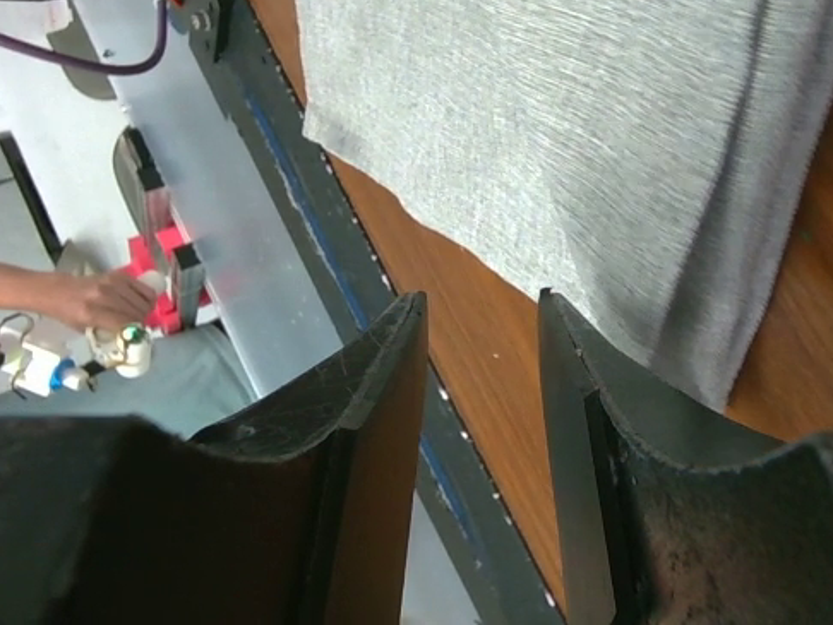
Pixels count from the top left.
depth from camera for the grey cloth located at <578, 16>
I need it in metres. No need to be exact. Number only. 0.16
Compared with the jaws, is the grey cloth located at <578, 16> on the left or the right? right
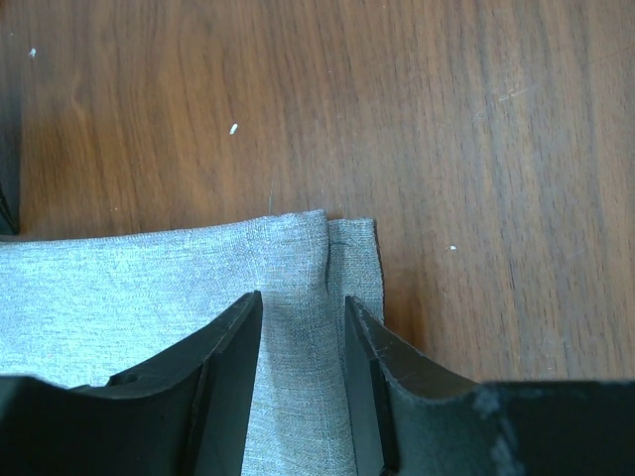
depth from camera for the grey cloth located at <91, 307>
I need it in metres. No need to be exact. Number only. 0.18
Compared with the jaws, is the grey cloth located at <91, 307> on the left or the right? left
